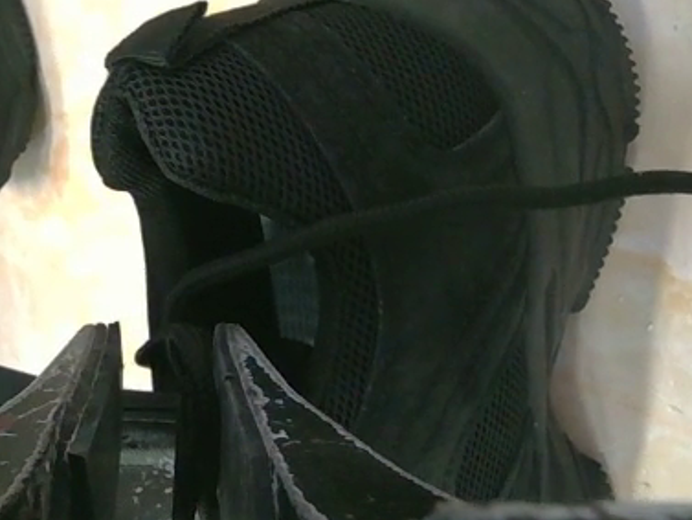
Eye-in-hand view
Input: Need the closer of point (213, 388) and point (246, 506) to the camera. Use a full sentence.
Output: When point (213, 388) and point (246, 506) are compared by distance to the camera, the closer is point (246, 506).
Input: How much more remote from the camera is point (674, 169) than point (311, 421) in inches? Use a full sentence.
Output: From the camera, point (674, 169) is more distant than point (311, 421) by 4.2 inches.
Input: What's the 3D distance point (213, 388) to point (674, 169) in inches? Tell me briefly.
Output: Straight-line distance, point (213, 388) to point (674, 169): 4.8 inches.
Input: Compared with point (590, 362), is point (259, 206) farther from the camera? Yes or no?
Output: no
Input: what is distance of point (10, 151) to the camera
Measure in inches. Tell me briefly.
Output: Measured from the camera, point (10, 151) is 14.0 inches away.
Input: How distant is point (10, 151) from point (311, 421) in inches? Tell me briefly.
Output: From point (311, 421) to point (10, 151) it is 12.1 inches.
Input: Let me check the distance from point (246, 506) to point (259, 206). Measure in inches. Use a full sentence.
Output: The direct distance between point (246, 506) and point (259, 206) works out to 2.5 inches.
